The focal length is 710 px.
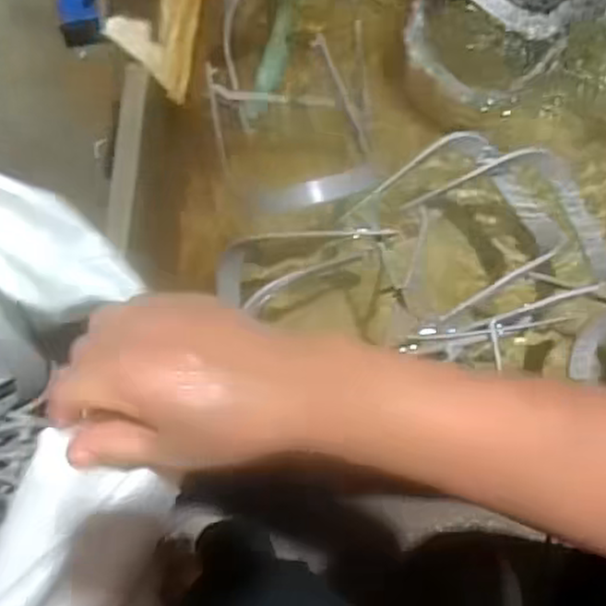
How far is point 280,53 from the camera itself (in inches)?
34.61

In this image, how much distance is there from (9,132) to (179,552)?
621mm

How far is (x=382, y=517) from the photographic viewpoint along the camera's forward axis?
2.583 feet

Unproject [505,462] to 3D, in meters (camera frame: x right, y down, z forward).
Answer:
(0.086, 0.069, 0.293)

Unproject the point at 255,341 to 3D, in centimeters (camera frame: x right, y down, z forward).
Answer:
(-2.1, 2.0, 31.1)

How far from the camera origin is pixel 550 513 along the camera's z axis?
0.282m

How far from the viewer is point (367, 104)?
2.750ft

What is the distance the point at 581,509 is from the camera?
10.84 inches

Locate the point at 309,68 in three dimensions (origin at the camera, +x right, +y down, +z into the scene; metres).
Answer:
(0.008, -0.269, 0.878)

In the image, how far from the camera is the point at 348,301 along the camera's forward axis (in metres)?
0.840

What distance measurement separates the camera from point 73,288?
1.207 ft

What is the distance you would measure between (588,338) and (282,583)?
1.429ft

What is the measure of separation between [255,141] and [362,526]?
1.475ft

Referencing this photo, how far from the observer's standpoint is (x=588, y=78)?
74.0 centimetres

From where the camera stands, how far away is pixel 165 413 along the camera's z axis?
301 mm

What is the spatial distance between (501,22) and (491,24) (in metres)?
0.010
